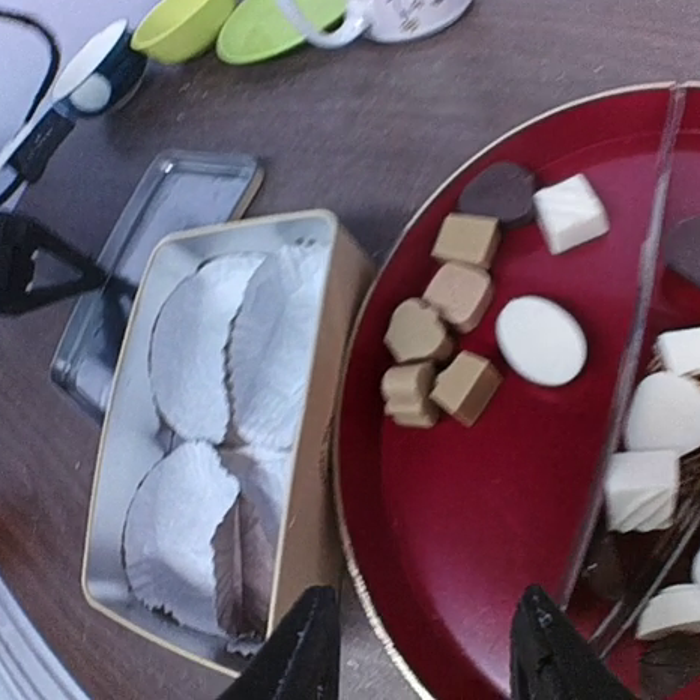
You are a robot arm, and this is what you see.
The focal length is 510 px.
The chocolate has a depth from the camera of 8in.
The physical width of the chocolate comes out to 1in.
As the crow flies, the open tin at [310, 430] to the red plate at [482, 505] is 3in.
